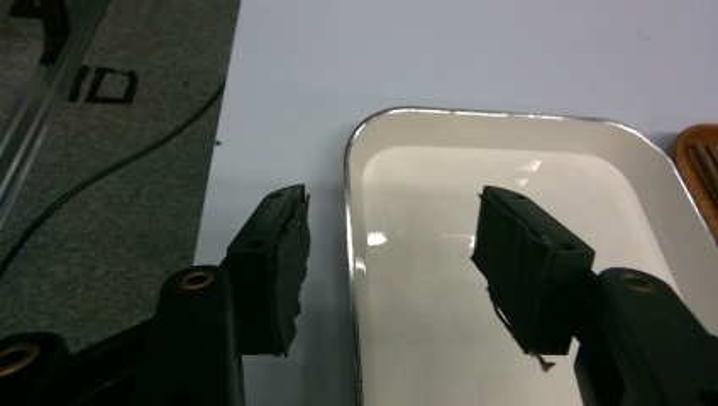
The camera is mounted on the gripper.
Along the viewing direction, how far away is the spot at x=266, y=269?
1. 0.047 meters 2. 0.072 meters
2. 0.072 meters

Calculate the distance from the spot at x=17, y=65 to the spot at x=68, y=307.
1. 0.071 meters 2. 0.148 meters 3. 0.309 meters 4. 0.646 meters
4. 0.646 meters

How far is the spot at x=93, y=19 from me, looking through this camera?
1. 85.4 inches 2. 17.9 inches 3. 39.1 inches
3. 39.1 inches

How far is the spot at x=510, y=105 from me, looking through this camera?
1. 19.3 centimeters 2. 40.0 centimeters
1. 19.3 centimeters

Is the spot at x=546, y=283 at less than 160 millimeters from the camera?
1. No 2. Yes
2. Yes

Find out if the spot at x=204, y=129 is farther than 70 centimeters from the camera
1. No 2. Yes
2. Yes

